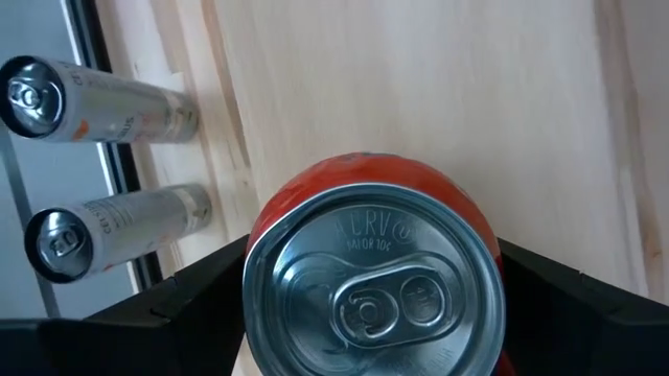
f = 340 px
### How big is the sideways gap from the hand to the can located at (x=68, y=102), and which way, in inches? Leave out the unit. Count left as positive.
7.4

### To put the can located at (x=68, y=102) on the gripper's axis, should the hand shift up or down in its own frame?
up

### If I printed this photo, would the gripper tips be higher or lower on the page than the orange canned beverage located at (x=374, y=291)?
higher

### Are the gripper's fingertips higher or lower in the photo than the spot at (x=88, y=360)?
higher

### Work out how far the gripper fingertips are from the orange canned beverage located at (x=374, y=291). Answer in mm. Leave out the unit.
37

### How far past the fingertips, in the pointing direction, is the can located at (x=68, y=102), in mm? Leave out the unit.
131

